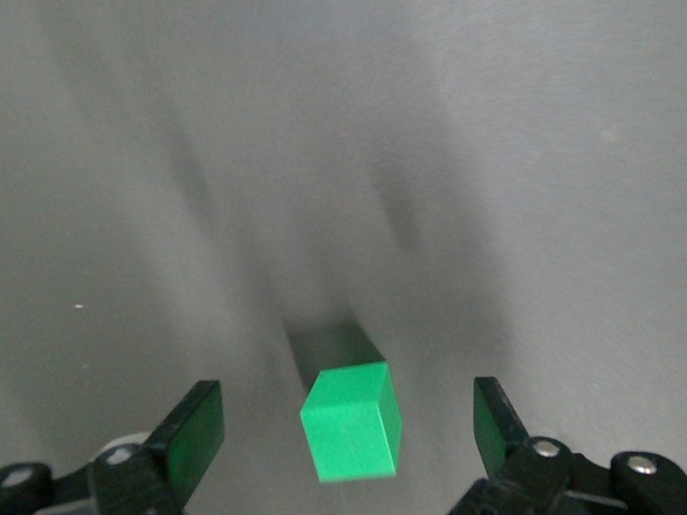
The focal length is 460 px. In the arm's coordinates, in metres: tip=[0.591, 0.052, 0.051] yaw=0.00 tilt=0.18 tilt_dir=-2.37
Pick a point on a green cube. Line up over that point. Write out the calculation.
Green cube: pixel (349, 416)
Where the gripper would land: (371, 344)
Gap right in the picture ≈ -0.004 m
Gap up in the picture ≈ -0.016 m
Picture right, in the arm's axes = (cos(yaw), sin(yaw)) = (cos(0.00), sin(0.00)) = (1.000, 0.000)
Picture up, in the arm's axes = (-sin(yaw), cos(yaw)) = (0.000, 1.000)
Move = gap right × picture right + gap up × picture up = -0.004 × (1.000, 0.000) + (-0.016) × (0.000, 1.000) = (-0.004, -0.016) m
Target = tip + move = (0.591, 0.052) + (-0.004, -0.016) = (0.587, 0.036) m
Distance to move = √((-0.004)² + (-0.016)²) = 0.016 m
Lined up to begin with (within 0.02 m)? 0.016 < 0.02, so yes
